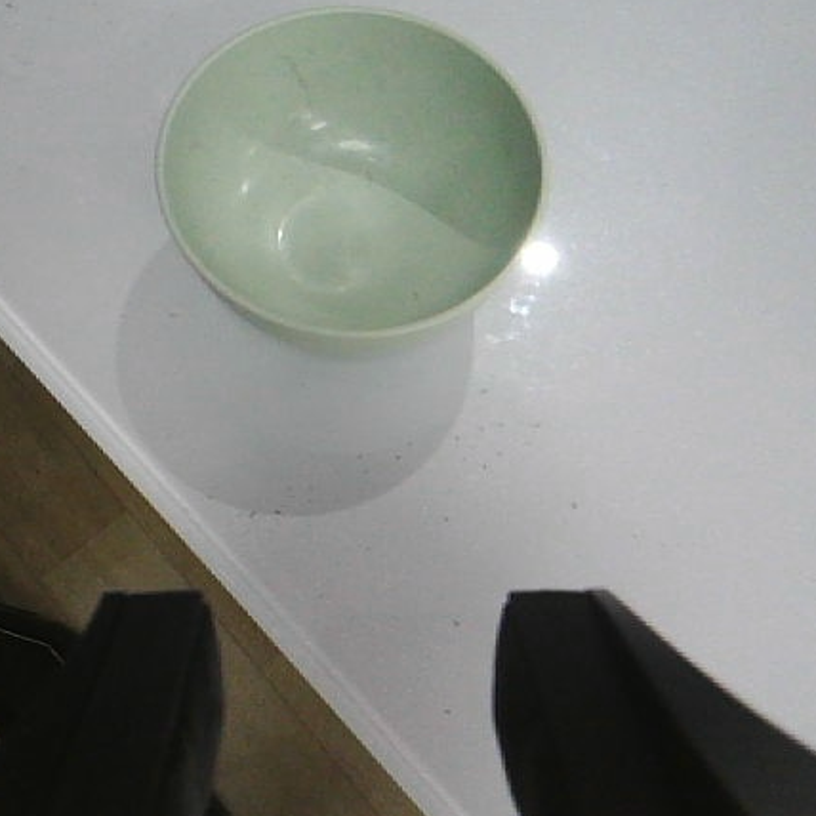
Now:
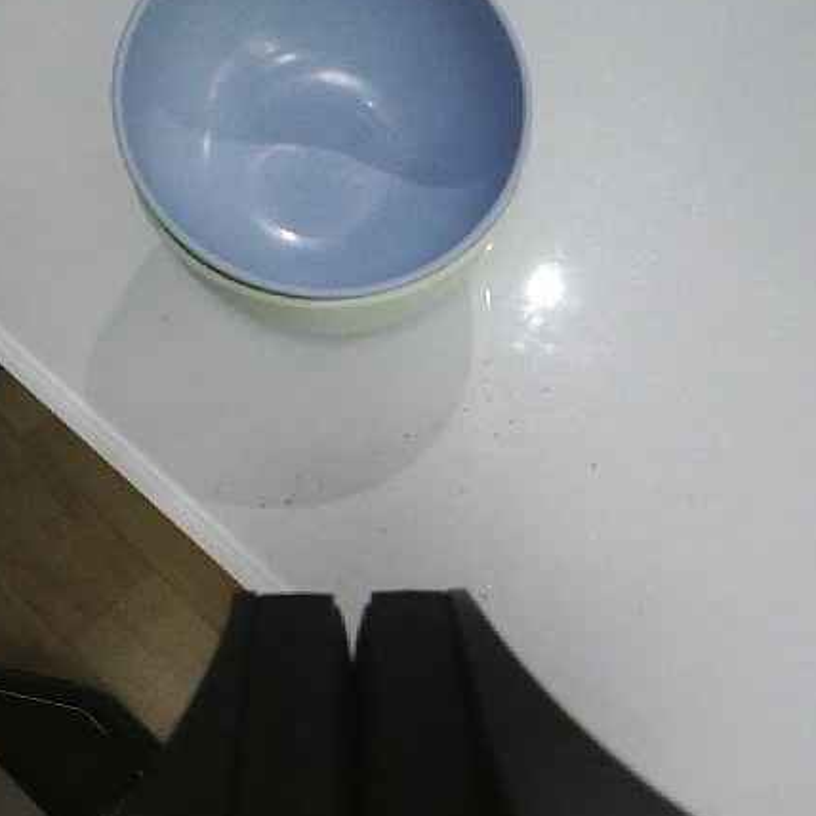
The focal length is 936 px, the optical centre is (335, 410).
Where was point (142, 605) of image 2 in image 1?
[113, 546]
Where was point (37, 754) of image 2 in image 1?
[0, 684]
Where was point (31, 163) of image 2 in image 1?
[52, 141]
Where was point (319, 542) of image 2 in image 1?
[305, 554]
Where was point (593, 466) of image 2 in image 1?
[574, 505]
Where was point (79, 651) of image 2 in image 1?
[47, 584]
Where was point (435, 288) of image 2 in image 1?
[442, 327]
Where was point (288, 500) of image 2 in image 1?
[279, 510]
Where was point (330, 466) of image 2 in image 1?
[322, 480]
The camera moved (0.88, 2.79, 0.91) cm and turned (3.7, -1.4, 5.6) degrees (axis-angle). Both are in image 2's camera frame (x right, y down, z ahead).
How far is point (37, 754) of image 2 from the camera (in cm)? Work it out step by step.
In image 1: (0, 684)
Lens distortion: small
Without the rotation = (0, 684) rotated by (-3.7, 1.4, -5.6) degrees = (50, 779)
Disparity in y = 779 - 754 = 25 px
Pixels from centre = 779 - 410 = 369 px
Depth = (focal length · move down - pixels from centre · move ahead) / disparity = (936 · 2.79 - 369 · 0.91) / 25 = (2611.44 - 335.79) / 25 = 2275.65 / 25 = 91.0 cm
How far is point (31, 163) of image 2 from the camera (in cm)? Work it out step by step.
In image 1: (52, 141)
Lens distortion: small
Without the rotation = (52, 141) rotated by (-3.7, 1.4, -5.6) degrees = (59, 234)
Disparity in y = 234 - 163 = 71 px
Pixels from centre = 234 - 410 = -176 px
Depth = (focal length · move down - pixels from centre · move ahead) / disparity = (936 · 2.79 - (-176) · 0.91) / 71 = (2611.44 - (-160.16)) / 71 = 2771.6 / 71 = 39.0 cm
